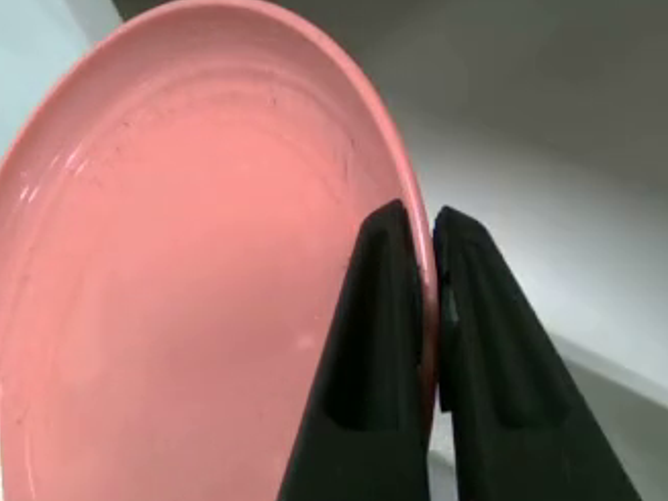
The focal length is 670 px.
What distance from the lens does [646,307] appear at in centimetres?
24.8

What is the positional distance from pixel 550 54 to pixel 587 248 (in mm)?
113

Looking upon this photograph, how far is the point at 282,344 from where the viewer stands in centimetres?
14.9

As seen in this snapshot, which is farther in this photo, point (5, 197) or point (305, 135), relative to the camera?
point (5, 197)

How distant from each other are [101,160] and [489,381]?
0.141 m

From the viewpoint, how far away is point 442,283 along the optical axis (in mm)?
106

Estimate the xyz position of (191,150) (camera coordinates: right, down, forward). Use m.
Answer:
(-0.036, -0.025, 0.171)

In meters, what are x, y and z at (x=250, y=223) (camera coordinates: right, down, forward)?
(-0.020, -0.006, 0.159)

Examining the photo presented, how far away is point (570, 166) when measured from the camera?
0.287 m

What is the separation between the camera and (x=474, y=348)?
0.298ft

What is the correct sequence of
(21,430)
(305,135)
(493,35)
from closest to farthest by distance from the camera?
(305,135) → (21,430) → (493,35)

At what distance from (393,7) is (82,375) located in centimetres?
26.6

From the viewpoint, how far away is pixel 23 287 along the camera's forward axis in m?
0.201

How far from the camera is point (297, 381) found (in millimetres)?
145

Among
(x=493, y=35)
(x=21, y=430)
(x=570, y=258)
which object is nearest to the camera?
(x=21, y=430)

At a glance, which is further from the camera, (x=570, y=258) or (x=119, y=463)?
(x=570, y=258)

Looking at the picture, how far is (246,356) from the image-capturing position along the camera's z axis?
15.6 cm

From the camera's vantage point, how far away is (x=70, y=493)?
0.598 ft

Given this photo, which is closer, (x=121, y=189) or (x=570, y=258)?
(x=121, y=189)

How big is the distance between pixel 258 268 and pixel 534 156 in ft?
0.596

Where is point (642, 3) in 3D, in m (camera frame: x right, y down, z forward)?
(0.157, -0.126, 0.326)

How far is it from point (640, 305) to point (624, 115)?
0.315 feet

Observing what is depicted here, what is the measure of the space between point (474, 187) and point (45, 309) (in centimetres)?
18.1
